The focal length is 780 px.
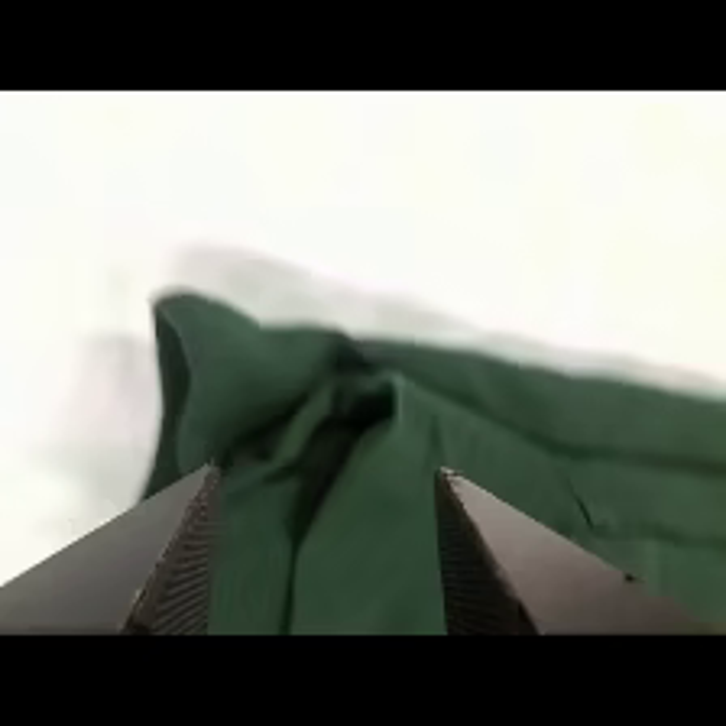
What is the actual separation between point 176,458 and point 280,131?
142 mm

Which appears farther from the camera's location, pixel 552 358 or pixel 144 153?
pixel 552 358

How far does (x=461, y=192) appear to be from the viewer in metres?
0.377

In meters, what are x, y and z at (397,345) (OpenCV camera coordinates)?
(0.027, -0.014, 0.358)

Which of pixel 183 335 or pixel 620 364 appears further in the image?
pixel 620 364

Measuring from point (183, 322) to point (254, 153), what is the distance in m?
0.076

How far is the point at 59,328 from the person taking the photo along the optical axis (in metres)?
0.297

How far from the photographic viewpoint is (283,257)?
0.337 metres

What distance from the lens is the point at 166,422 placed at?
31.4 centimetres

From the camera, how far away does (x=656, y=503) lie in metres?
0.433

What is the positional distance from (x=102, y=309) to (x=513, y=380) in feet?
0.654

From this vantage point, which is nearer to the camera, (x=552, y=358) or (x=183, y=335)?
(x=183, y=335)

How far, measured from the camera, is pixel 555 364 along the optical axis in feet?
1.419

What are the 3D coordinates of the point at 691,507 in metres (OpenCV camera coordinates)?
(0.202, 0.075, 0.445)

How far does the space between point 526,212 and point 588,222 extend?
0.151 ft

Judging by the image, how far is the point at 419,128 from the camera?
1.181ft

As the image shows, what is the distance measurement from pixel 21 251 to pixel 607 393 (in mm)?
296

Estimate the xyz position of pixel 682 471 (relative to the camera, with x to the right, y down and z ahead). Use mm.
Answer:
(196, 55, 444)

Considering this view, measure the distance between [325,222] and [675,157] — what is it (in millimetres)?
237

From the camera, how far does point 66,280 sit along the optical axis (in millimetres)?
294

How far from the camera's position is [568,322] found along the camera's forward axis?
1.422 feet
